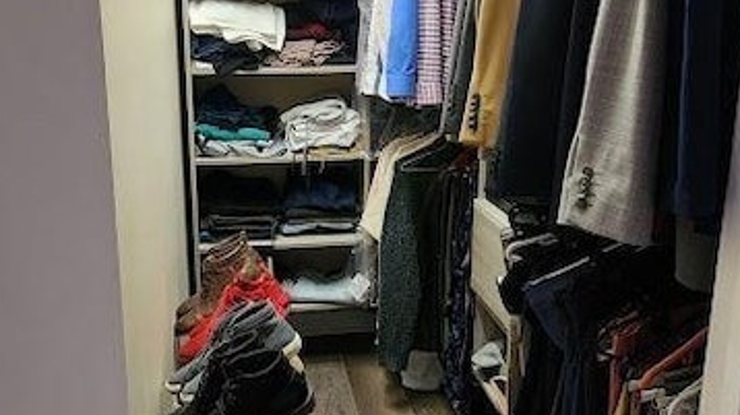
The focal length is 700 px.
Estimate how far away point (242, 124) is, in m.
2.674
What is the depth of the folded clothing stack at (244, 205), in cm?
274.4
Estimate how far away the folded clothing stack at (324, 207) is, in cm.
276.0
